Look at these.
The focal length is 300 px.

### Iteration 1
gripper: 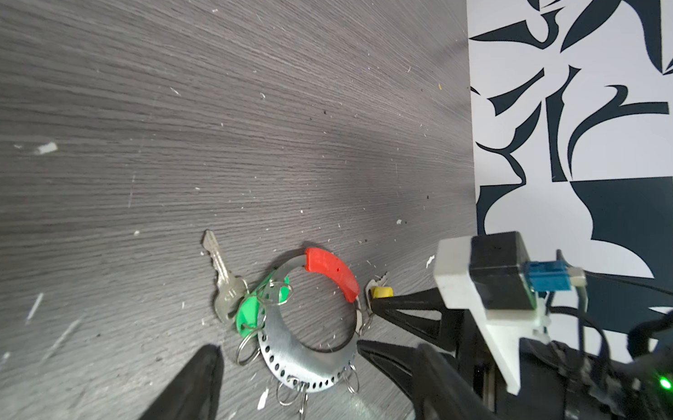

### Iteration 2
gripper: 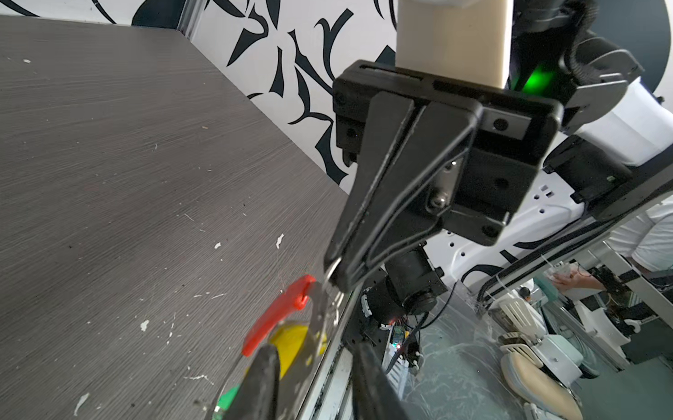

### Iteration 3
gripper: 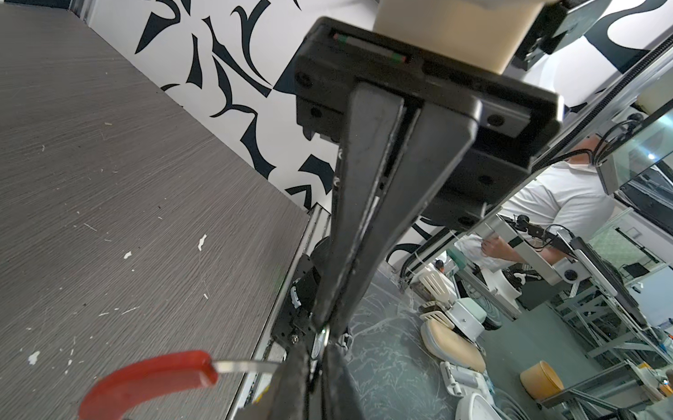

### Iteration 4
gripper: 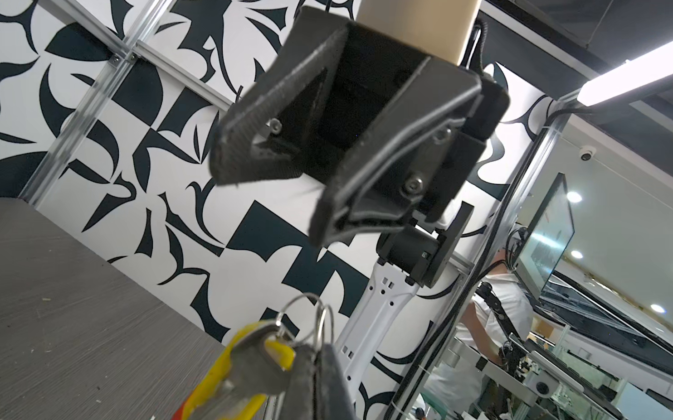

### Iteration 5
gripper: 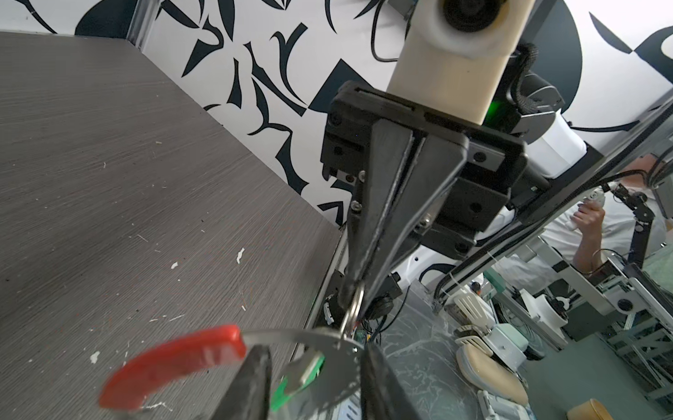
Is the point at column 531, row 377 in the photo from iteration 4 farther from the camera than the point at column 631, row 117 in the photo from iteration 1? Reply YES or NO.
YES
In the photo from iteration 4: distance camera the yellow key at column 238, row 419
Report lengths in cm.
9.4
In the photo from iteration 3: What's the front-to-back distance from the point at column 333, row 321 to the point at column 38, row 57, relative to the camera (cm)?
38.1
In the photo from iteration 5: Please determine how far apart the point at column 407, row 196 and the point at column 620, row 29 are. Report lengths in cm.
71.7
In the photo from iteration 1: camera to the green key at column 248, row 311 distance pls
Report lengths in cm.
18.9
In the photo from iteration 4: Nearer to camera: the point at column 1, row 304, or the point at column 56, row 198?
point at column 1, row 304
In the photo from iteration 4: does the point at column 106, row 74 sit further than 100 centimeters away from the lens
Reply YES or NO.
NO
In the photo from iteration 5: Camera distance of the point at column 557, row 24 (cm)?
58.5
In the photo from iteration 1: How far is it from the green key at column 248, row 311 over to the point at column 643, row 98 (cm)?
75.3
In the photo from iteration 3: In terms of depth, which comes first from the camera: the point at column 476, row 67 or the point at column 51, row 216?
point at column 476, row 67
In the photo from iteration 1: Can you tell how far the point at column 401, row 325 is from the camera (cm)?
29.2
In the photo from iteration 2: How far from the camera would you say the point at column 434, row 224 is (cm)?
15.6
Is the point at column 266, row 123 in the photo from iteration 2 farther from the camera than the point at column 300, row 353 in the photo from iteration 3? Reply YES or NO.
YES
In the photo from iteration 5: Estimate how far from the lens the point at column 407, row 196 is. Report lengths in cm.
13.1
